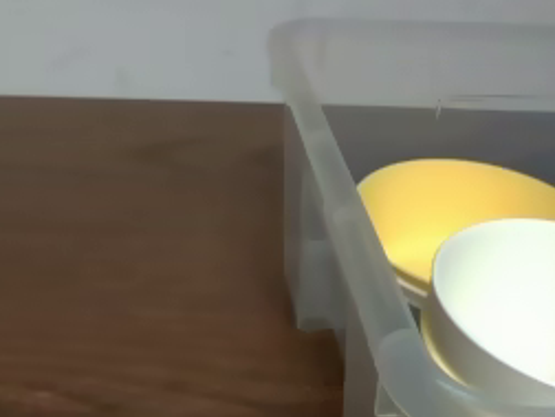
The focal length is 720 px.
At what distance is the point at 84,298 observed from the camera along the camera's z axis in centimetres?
38.0

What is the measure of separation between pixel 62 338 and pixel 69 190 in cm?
14.8

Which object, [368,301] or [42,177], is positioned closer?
[368,301]

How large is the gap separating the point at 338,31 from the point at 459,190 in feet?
0.345

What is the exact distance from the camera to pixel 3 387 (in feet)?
1.050

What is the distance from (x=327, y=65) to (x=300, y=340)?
0.145 meters

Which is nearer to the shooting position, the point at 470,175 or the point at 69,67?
the point at 470,175

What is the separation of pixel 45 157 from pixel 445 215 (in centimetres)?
28.8

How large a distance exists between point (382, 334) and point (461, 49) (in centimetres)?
25.7

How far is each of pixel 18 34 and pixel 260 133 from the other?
0.690 feet

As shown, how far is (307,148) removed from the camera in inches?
9.86

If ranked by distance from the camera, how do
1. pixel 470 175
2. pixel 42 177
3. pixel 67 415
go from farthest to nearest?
pixel 42 177 > pixel 470 175 > pixel 67 415

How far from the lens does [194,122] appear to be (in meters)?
0.581

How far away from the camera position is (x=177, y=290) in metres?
0.392

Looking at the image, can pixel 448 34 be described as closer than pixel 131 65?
Yes

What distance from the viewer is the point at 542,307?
0.223 meters

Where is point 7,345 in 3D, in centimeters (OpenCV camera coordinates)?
(-13.4, 6.8, 34.4)

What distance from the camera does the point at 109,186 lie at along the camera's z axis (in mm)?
483

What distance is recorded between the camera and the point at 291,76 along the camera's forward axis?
0.307 meters

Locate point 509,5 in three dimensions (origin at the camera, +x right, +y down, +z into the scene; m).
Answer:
(0.182, -0.160, 0.580)

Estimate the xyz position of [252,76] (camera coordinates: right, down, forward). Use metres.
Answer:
(-0.022, -0.110, 0.596)

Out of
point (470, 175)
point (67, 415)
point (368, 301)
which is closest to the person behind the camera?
point (368, 301)

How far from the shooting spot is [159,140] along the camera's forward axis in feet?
1.800
